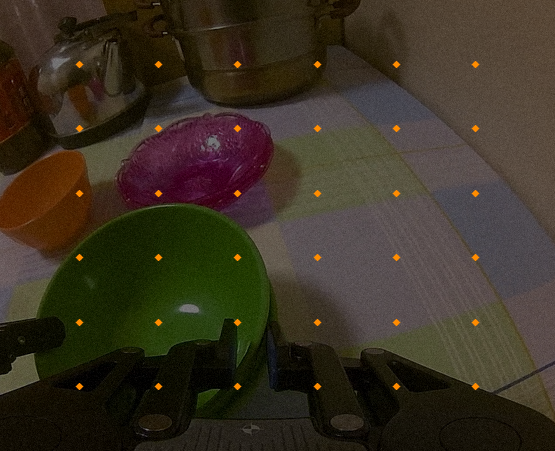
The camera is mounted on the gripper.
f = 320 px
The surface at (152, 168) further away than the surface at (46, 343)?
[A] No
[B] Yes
B
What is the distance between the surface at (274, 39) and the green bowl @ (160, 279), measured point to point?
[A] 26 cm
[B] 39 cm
B
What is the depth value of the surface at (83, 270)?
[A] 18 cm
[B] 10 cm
A
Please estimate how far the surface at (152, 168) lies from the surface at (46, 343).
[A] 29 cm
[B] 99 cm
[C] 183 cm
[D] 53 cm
A
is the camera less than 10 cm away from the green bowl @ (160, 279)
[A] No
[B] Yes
A
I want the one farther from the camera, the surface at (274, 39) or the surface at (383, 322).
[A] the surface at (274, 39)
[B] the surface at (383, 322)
A
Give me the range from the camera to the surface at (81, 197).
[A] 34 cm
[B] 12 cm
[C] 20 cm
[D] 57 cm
A
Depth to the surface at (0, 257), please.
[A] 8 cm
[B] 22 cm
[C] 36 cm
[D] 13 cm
C
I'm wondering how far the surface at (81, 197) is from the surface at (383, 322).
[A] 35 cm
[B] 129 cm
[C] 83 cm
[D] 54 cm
A
